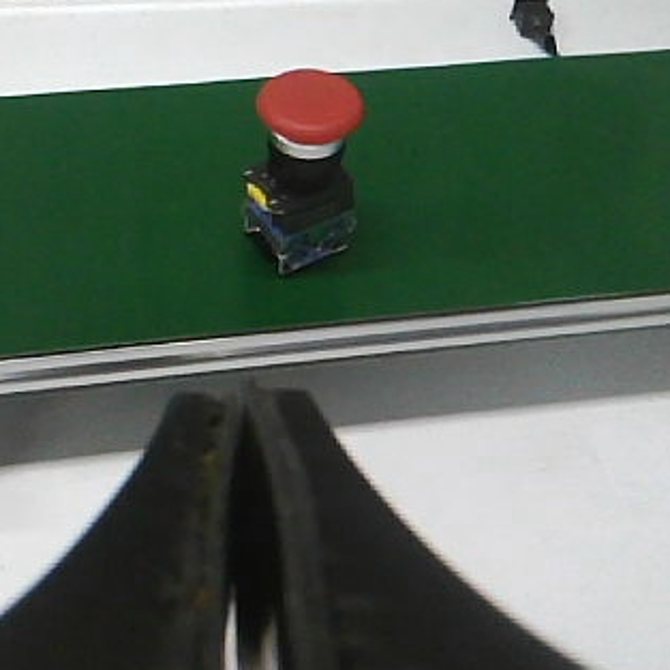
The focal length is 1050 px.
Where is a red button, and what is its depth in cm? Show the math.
Position in the image: (311, 105)
Edges: (257, 107), (362, 107)
Apparent size = 362 - 257 = 105 px
True size ≈ 3.7 cm
Depth = focal length × true size / apparent size = 1050 × 3.7 / 105 = 37.0 cm
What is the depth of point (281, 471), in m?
0.098
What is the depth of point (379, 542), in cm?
8.4
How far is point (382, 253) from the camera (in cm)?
42.0
